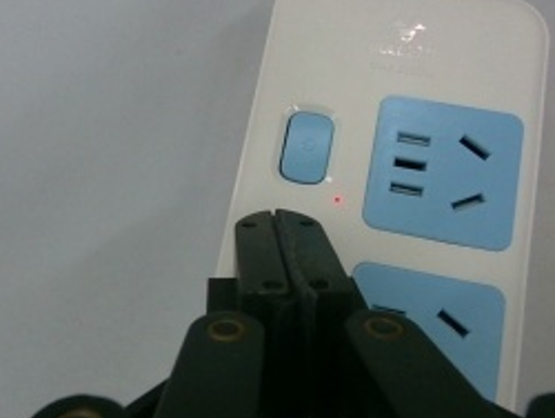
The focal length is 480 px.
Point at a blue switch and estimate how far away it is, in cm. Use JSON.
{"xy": [307, 147], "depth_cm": 12.0}
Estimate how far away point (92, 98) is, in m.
0.160
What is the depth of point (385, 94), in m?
0.120
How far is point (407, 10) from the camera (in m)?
0.125
